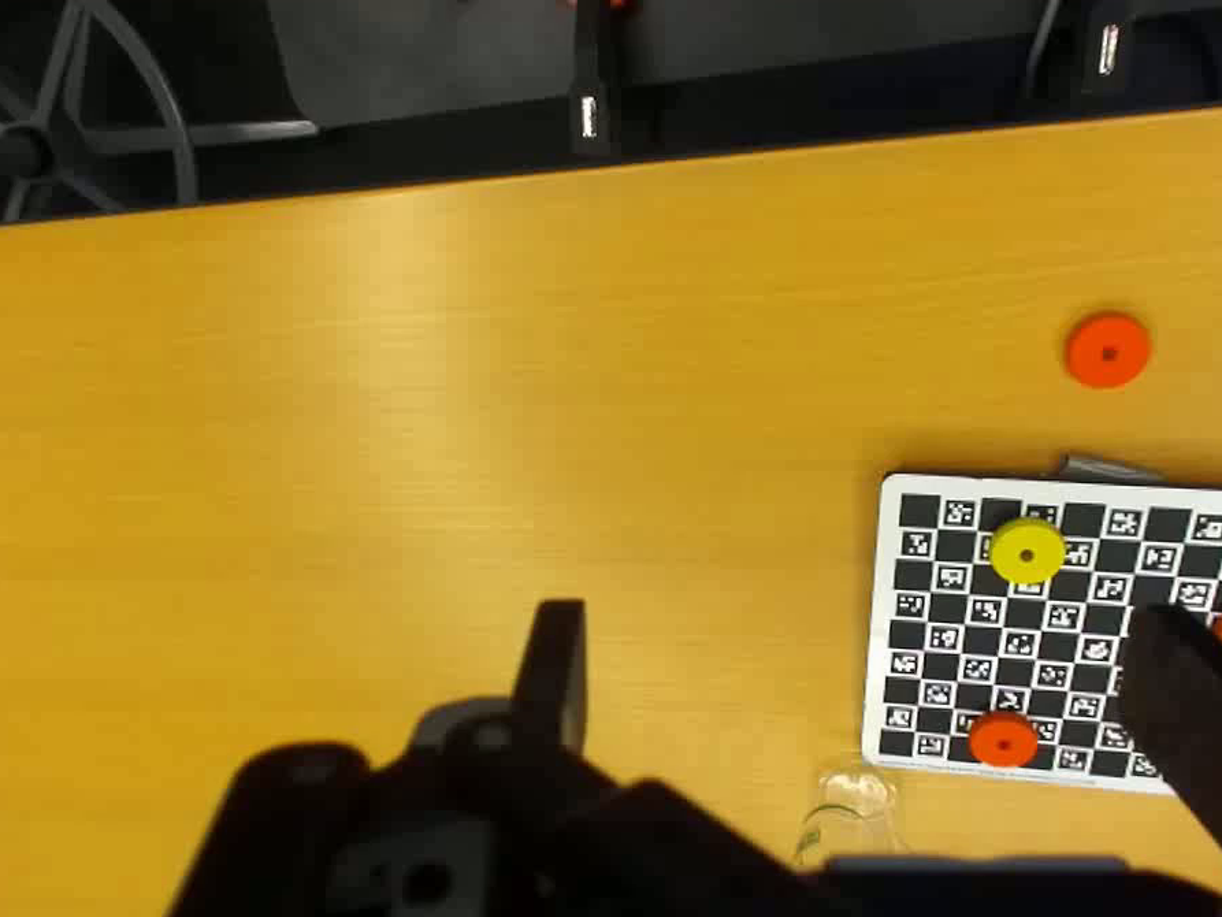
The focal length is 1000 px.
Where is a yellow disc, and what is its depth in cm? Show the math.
Position in the image: (1027, 556)
Edge pixels: (991, 550), (1063, 550)
Size in pixels = 1063 - 991 = 72 px
Actual size ≈ 3.6 cm
Depth = focal length · actual size / size in pixels = 1000 · 3.6 / 72 = 50.0 cm
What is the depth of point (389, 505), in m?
0.607
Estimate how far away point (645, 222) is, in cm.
50.3
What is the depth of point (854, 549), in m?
0.562
